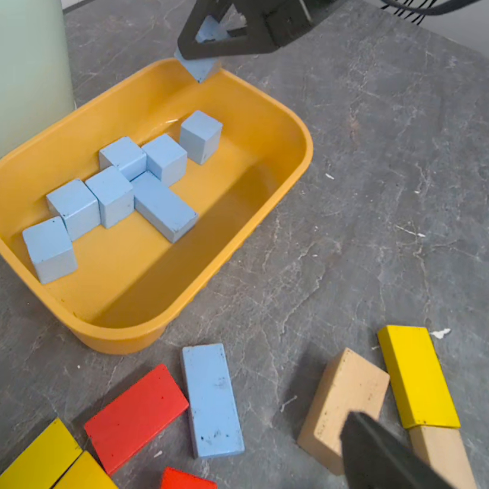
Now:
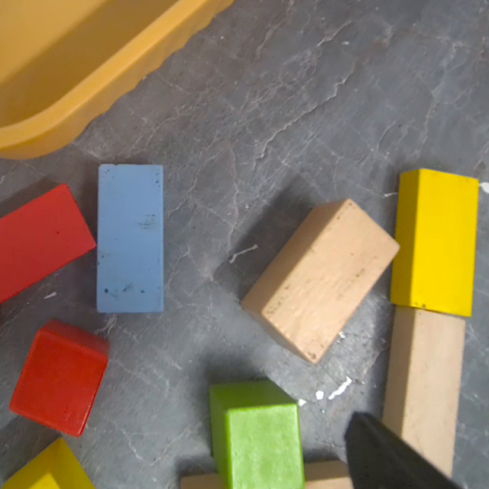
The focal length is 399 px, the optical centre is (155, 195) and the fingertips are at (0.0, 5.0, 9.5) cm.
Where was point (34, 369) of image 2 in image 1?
out of view
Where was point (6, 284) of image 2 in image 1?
[131, 442]
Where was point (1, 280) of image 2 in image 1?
[128, 439]
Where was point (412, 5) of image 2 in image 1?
[347, 229]
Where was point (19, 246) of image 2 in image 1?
[138, 411]
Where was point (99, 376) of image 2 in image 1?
out of view
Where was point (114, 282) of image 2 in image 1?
[206, 431]
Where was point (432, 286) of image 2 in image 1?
[424, 406]
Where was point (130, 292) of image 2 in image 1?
[219, 437]
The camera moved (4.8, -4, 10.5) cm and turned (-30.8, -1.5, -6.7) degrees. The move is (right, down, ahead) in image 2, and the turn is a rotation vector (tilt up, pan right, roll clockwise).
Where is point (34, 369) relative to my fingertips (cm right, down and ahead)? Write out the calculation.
Same point in image 1: out of view, so can't triangulate
Estimated depth ≈ 14.9 cm
Right of the camera ≈ -4.5 cm
Down from the camera ≈ 6.1 cm
From the fingertips = (right, down, depth) - fingertips = (-4.5, 6.1, 14.9) - (0.0, 5.0, 9.5) = (-4.5, 1.1, 5.4) cm
Between the fingers? no
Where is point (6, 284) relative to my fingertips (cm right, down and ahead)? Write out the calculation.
Same point in image 1: (131, 442)
Lens distortion: small
With the camera's turn undone = (131, 442) rotated by (30.8, 1.5, 6.7) degrees = (132, 199)
Disparity in x = 132 - 6 = 126 px
Pixels from centre = 132 - 155 = -23 px
Depth = (focal length × move right - pixels from centre × move ahead) / disparity = (399 × 4.8 - (-23) × 10.5) / 126 = (1915.2 - (-241.5)) / 126 = 2156.7 / 126 = 17.1 cm
Right of the camera ≈ -6.4 cm
Down from the camera ≈ 3.6 cm
From the fingertips = (right, down, depth) - fingertips = (-6.4, 3.6, 17.1) - (0.0, 5.0, 9.5) = (-6.4, -1.4, 7.6) cm
Between the fingers? no
